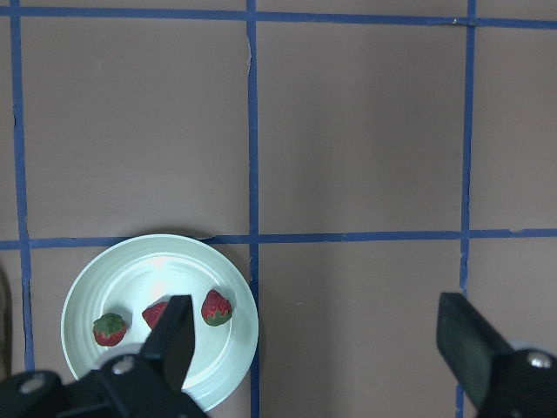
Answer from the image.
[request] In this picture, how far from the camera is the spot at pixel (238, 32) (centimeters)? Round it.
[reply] Approximately 43 cm
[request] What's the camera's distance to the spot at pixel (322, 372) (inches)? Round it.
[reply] Approximately 18 in
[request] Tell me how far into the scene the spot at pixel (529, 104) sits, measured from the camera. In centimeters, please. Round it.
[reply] Approximately 46 cm
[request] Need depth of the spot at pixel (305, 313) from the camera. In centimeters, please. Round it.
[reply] Approximately 45 cm
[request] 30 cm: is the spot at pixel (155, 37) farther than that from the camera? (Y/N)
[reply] Y
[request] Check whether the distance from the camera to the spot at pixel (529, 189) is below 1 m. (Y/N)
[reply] Y
